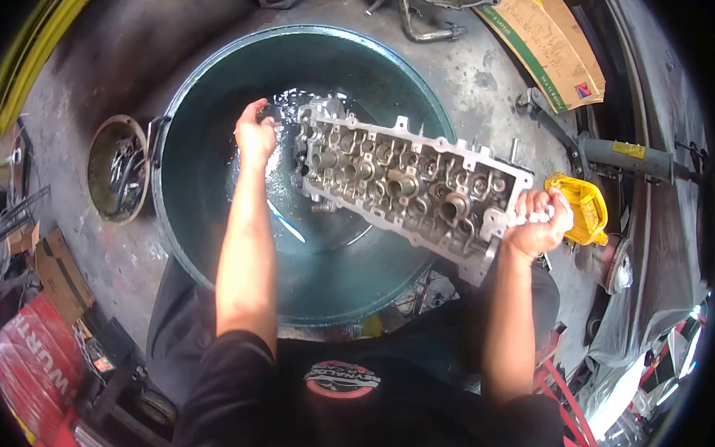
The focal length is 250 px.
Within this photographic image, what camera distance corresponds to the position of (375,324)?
0.704m

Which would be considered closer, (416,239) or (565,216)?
(565,216)

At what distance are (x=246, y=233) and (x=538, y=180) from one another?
3.283 ft

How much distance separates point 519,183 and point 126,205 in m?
0.924

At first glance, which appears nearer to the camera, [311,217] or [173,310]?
[173,310]

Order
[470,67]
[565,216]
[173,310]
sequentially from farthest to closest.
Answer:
[470,67] > [173,310] > [565,216]

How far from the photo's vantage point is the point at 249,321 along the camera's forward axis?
0.276 metres

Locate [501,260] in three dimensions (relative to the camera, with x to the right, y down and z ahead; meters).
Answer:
(0.207, 0.052, 0.305)

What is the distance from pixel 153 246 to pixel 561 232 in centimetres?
102.8

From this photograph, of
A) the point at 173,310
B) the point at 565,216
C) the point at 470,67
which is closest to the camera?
the point at 565,216

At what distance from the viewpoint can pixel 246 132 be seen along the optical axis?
1.149 ft

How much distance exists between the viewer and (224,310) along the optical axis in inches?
11.04

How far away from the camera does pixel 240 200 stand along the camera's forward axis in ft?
1.108

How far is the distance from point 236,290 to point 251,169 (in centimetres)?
18.3

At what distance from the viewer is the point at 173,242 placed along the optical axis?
37.0cm

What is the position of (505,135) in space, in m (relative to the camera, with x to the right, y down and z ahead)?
(0.516, -0.305, 0.701)

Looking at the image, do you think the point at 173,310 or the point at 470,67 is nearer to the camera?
the point at 173,310

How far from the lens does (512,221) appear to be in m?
0.299

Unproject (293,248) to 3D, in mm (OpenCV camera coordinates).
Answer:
(-174, 70, 659)

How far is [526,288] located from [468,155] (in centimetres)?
20.0

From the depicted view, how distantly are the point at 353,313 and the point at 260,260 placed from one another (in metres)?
0.239

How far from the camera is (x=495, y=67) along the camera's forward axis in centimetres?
62.7

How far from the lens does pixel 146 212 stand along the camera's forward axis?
23.38 inches
